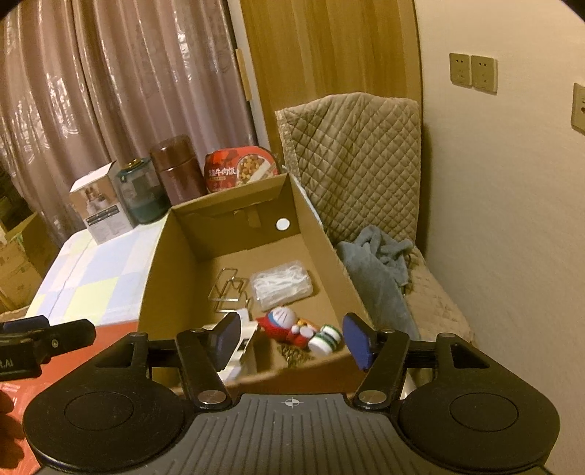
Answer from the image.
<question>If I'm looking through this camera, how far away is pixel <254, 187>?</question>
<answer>0.436 meters</answer>
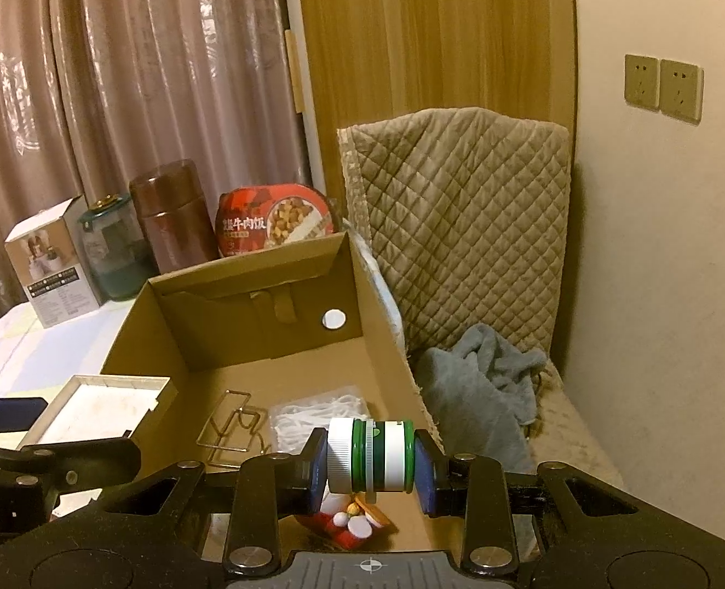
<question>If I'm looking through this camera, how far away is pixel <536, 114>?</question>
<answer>0.669 meters</answer>
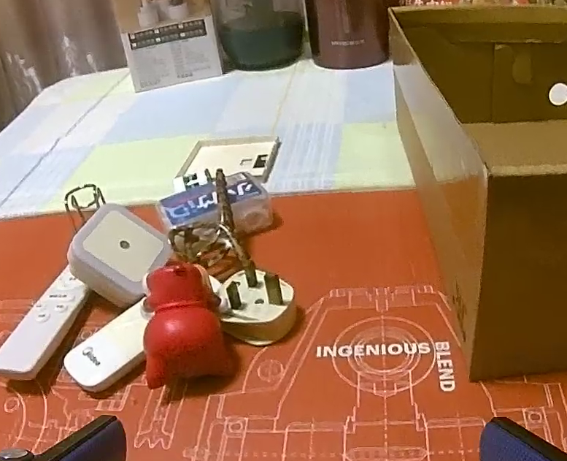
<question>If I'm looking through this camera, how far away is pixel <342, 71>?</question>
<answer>0.712 meters</answer>
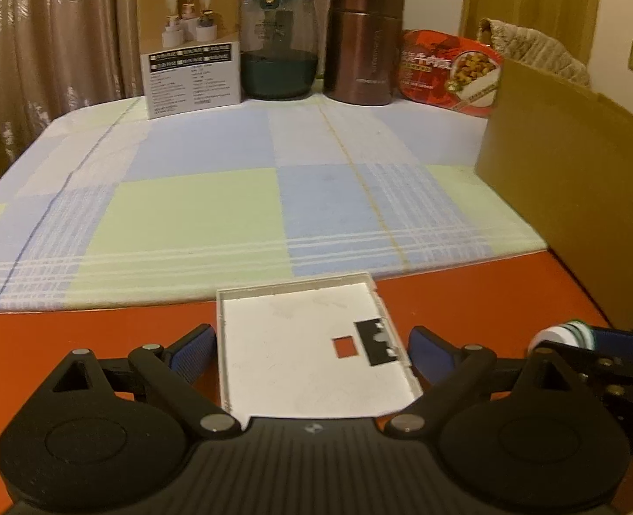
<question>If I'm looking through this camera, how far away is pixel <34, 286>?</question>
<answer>0.162 meters</answer>
